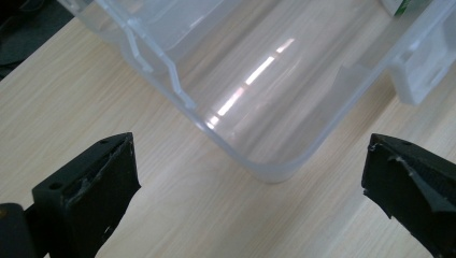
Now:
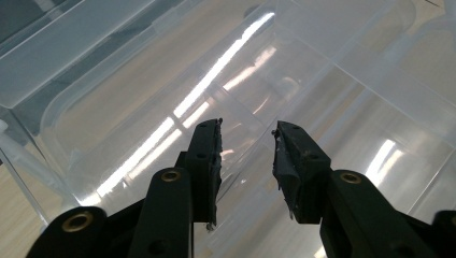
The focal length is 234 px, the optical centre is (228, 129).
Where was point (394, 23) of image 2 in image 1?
out of view
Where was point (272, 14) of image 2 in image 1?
out of view
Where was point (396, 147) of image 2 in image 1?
out of view
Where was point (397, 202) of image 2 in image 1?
[328, 29]
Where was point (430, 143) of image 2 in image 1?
out of view
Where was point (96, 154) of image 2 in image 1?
[96, 34]
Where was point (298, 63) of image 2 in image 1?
out of view
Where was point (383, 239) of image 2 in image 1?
on the gripper
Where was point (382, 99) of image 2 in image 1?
out of view
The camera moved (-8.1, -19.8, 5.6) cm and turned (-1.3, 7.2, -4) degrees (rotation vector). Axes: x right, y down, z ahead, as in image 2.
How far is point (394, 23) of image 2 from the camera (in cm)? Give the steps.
Match in image 1: out of view, so can't triangulate
Depth by eye ≈ 31.9 cm
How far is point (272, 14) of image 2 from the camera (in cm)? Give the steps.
Match in image 1: out of view, so can't triangulate
Depth by eye ≈ 33.2 cm
